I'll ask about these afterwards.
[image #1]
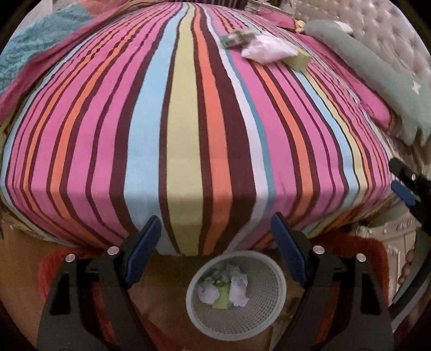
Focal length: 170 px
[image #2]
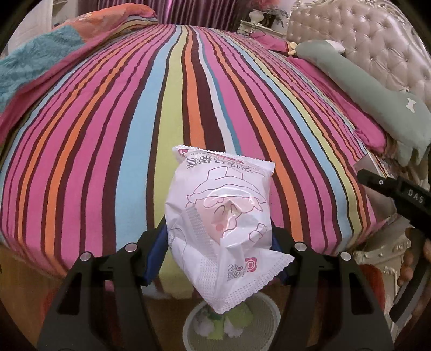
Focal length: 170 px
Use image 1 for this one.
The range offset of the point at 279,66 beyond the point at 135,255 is 19.7 cm.
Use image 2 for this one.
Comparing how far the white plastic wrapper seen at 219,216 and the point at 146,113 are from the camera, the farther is the point at 146,113.
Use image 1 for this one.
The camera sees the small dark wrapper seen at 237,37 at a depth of 23.7 cm.
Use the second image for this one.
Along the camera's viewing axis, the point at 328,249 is 16.5 cm out.
